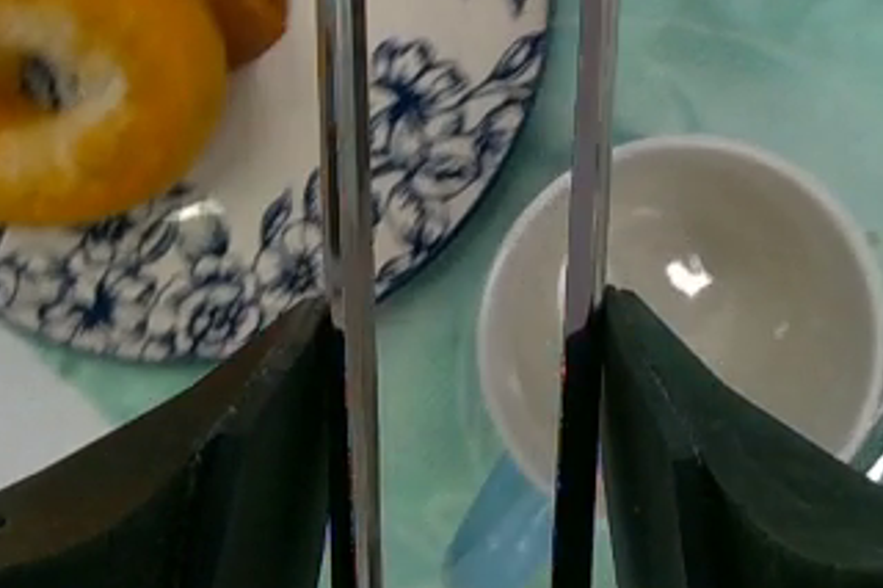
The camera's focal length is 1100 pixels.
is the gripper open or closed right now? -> open, jaws apart
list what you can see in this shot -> A blue-and-white floral plate with orange ring-shaped items on it, an off-white bowl, something blue by the bowl, a green patterned surface and two gripper jaws.
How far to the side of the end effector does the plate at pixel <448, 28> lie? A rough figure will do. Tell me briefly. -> Roughly 11 millimeters left.
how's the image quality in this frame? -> It's soft and a bit blurry, with dull lighting and a few bright glints.
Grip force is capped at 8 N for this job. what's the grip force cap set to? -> 8 N
